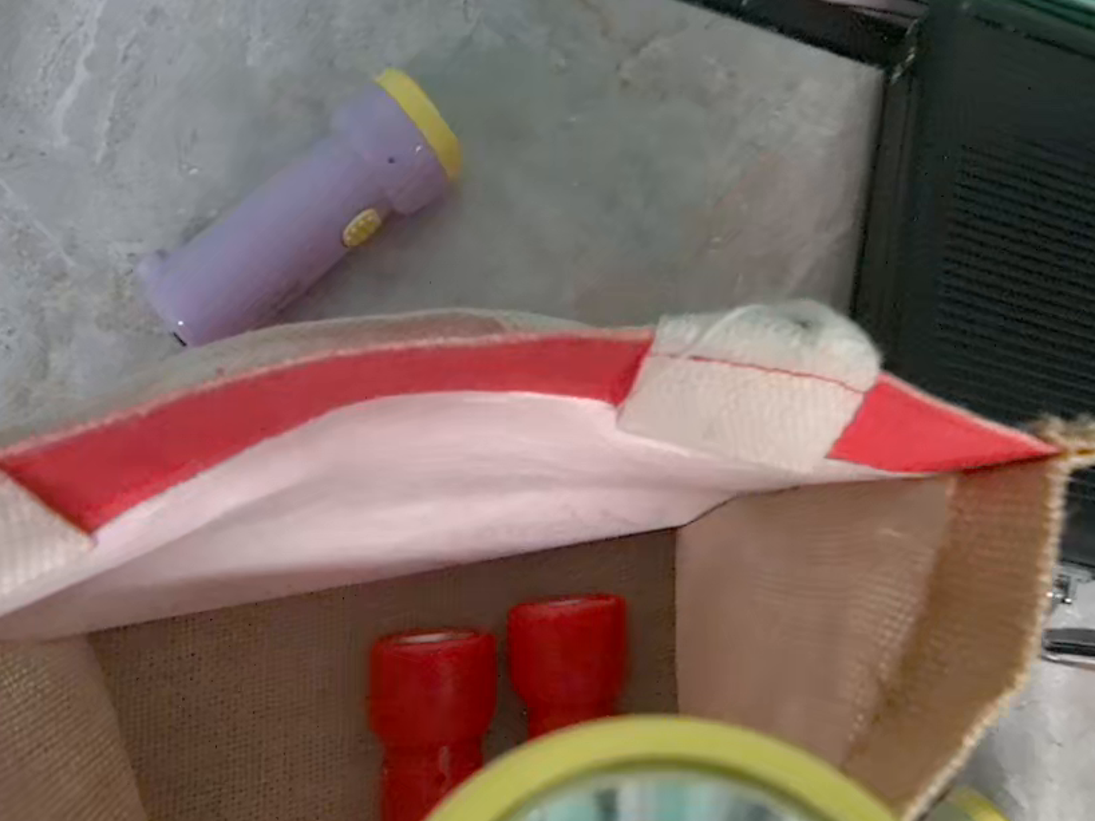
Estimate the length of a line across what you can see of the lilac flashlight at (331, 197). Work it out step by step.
Physical size ≈ 12.0 cm
Edges: (169, 325), (438, 114)
Size in the image = √((438 - 169)² + (325 - 114)²) = 342 px
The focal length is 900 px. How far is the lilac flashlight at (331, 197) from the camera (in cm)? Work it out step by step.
Distance from the camera = focal length · physical size / size in the image = 900 · 12.0 / 342 = 31.6 cm
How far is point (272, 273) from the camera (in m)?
0.331
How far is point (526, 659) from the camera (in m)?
0.316
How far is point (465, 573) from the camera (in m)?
0.340
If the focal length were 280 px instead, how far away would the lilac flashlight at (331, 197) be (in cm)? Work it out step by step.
Distance from the camera = focal length · physical size / size in the image = 280 · 12.0 / 342 = 9.8 cm
